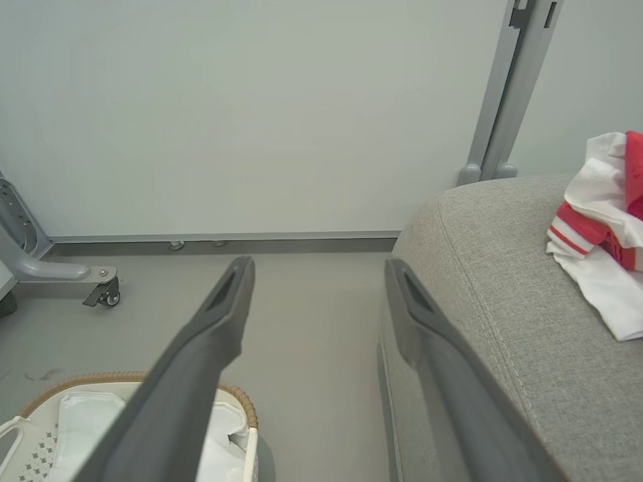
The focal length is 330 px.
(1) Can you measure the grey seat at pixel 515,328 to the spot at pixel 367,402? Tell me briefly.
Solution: ~35.4 centimetres
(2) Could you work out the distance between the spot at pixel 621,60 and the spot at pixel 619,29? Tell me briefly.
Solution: About 5.2 centimetres apart.
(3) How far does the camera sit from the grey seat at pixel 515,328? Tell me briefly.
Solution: Roughly 23.4 centimetres from the viewpoint.
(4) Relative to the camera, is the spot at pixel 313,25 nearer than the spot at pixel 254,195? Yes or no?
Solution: yes
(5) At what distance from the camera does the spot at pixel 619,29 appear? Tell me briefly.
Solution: Close to 49.6 centimetres.
